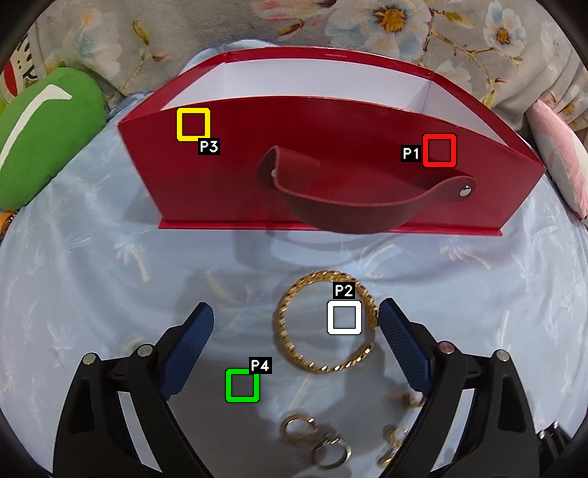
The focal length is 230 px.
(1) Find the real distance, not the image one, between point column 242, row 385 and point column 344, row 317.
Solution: The real-world distance between point column 242, row 385 and point column 344, row 317 is approximately 6.9 centimeters.
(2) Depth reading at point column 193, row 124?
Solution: Point column 193, row 124 is at a depth of 9.5 centimeters.
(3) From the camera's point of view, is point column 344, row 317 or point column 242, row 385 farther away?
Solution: Between point column 242, row 385 and point column 344, row 317, the greater distance from the camera belongs to point column 344, row 317.
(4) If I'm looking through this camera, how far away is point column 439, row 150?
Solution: Point column 439, row 150 appears at a camera distance of 10.2 centimeters.
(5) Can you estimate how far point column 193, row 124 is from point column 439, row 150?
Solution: A string stretched from point column 439, row 150 to point column 193, row 124 would measure 13.3 centimeters.
